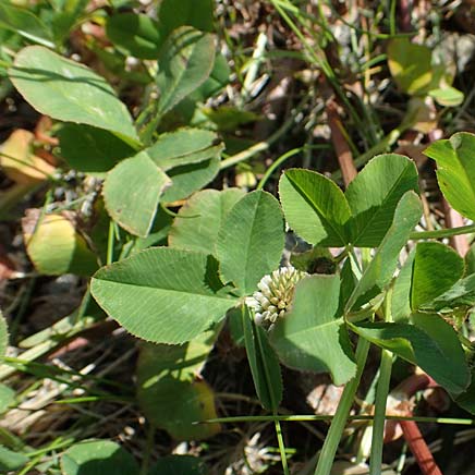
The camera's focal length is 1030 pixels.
Judging from the image, the green leaf @ column 162, row 294 is about 3.3 centimetres long.
Side to side, the width of the yellowing leaf @ column 57, row 245 is about 1.7 centimetres.
A gripper closing on the green leaf @ column 162, row 294 needs an opening of about 2.1 centimetres.
The segment joining the green stem @ column 350, row 418 and the green leaf @ column 162, row 294 has a length of 5.3 centimetres.
In this image, the depth of the green leaf @ column 162, row 294 is roughly 23.6 centimetres.
Of the two, the green stem @ column 350, row 418 and the yellowing leaf @ column 57, row 245, the one nearest the camera is the green stem.
